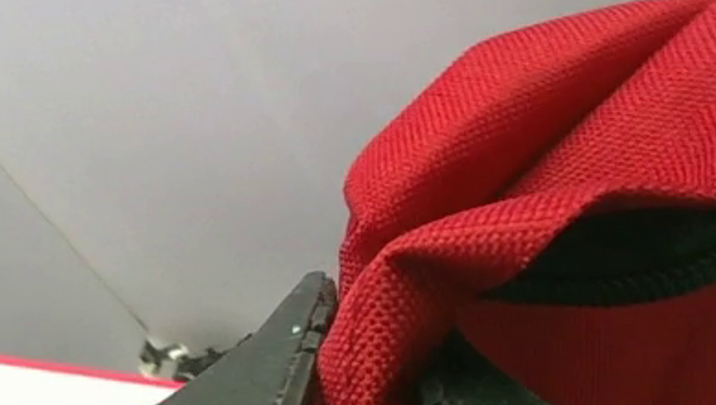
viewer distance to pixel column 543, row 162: 11 centimetres
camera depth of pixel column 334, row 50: 57 centimetres
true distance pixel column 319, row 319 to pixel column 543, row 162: 4 centimetres
